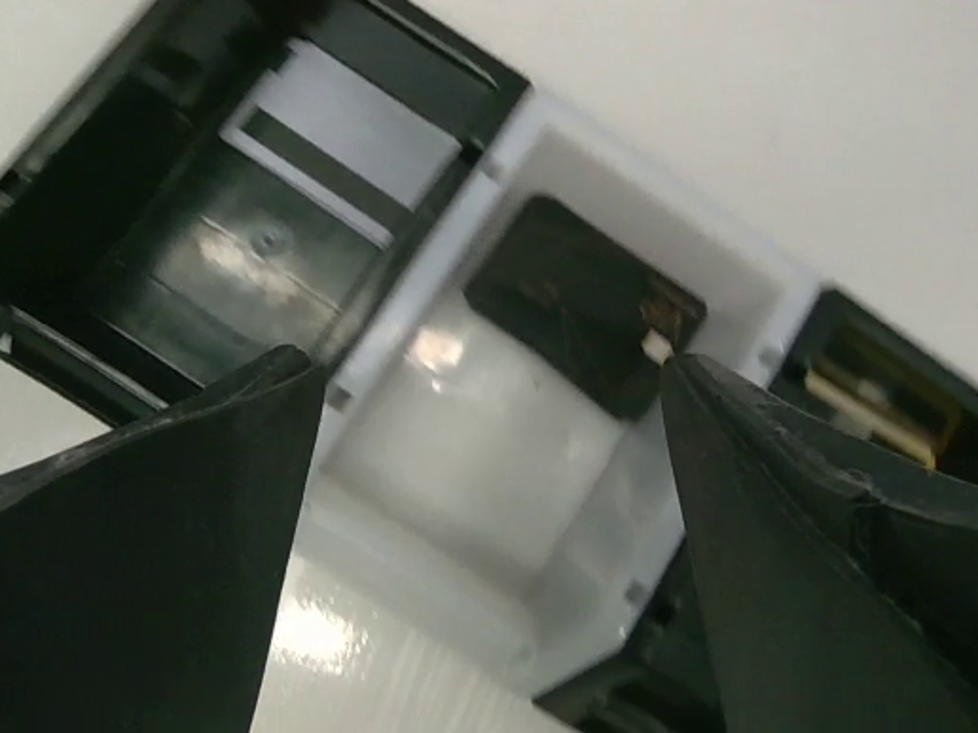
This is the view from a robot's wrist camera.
In the picture, does the path from the black card at pixel <575, 300> to the gold card at pixel <887, 429> go down or up?

down

Fingers open to 34 millimeters. Is the black card at pixel <575, 300> narrow enough for them? Return a boolean.

false

Toward the silver card at pixel <347, 137>: must the black card at pixel <575, 300> shift left or right in the frame?

left

If the silver card at pixel <347, 137> stays put, which way does the gold card at pixel <887, 429> go to reach it, right or left?

left

As seen in the frame, should the gold card at pixel <887, 429> be carried up or down to reach the silver card at pixel <347, 137>?

up

